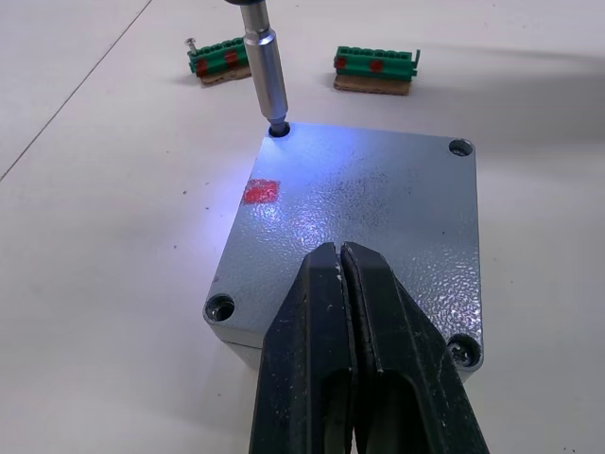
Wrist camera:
Farther one, the spot at column 270, row 38 or the spot at column 339, row 331? Answer: The spot at column 270, row 38
distance from camera to the spot at column 442, row 256 in meters? Answer: 0.100 meters
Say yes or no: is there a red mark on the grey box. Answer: Yes, there is.
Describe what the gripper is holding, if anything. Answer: The gripper isn't holding anything.
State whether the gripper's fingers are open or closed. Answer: They are closed.
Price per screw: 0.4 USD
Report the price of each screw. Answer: Each screw costs 0.4 USD.
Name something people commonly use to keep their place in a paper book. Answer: A bookmark.
The lid at pixel column 364, row 221 or the spot at column 378, row 123: which one is nearer the camera? Answer: The lid at pixel column 364, row 221
